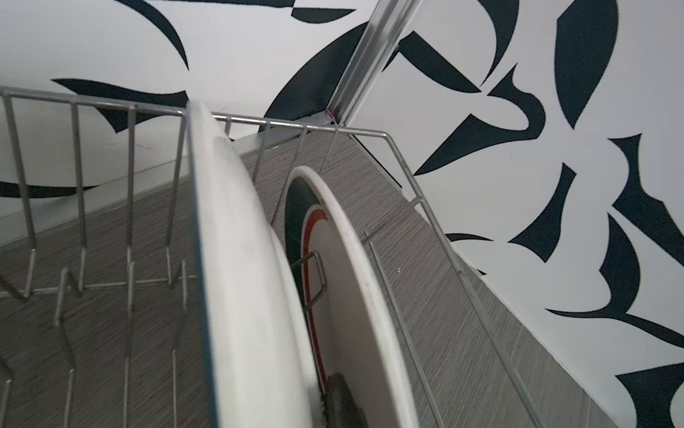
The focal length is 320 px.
The camera sees pixel (x=147, y=76) at a depth of twenty-three centimetres.
The camera sees pixel (x=594, y=198) at a depth of thirty-seven centimetres.
The camera sees pixel (x=306, y=59) at a depth of thirty-six centimetres.
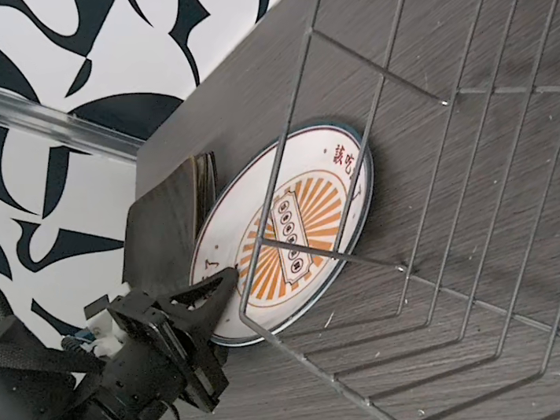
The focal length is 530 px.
The camera sees pixel (x=488, y=355) at a depth of thirty centimetres.
The camera sees pixel (x=510, y=60) at a depth of thirty-four centimetres.
The camera sees pixel (x=116, y=220) at a depth of eighty-eight centimetres.
